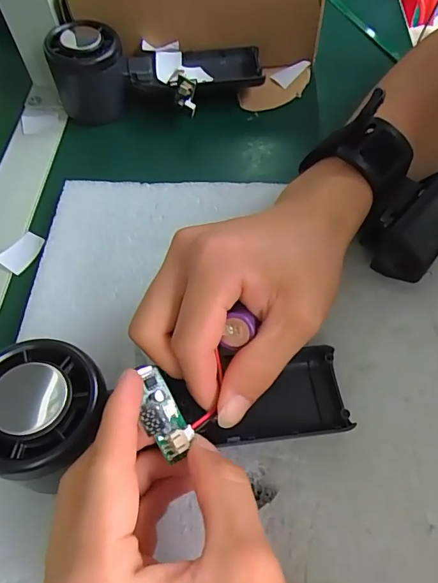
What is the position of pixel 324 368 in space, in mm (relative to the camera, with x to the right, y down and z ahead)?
(53, 39, 214)

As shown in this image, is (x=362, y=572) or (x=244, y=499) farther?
(x=362, y=572)

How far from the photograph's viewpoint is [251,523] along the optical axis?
0.451 ft

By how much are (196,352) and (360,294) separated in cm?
12.5

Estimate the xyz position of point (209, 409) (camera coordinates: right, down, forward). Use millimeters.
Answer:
(-4, 51, 185)

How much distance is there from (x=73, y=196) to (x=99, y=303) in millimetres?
90

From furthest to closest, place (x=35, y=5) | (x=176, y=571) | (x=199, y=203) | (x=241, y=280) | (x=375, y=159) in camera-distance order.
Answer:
(x=35, y=5) → (x=199, y=203) → (x=375, y=159) → (x=241, y=280) → (x=176, y=571)

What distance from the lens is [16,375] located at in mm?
174

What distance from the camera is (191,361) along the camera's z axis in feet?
0.578

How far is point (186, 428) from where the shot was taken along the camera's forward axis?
0.175 m

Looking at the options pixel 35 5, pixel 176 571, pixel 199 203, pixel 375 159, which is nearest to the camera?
pixel 176 571

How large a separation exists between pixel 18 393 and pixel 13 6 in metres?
0.307

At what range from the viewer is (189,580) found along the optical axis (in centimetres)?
12.4

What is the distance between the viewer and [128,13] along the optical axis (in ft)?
1.104

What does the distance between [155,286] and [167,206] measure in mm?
116

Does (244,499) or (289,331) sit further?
(289,331)

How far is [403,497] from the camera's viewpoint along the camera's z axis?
19.8 centimetres

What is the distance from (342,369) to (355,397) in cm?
1.6

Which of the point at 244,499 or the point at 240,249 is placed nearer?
the point at 244,499

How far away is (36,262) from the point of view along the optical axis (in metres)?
0.280

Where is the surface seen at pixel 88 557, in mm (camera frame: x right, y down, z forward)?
(-36, 74, 118)

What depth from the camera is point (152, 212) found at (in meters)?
0.289

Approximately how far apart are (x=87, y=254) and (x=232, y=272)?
0.135 m
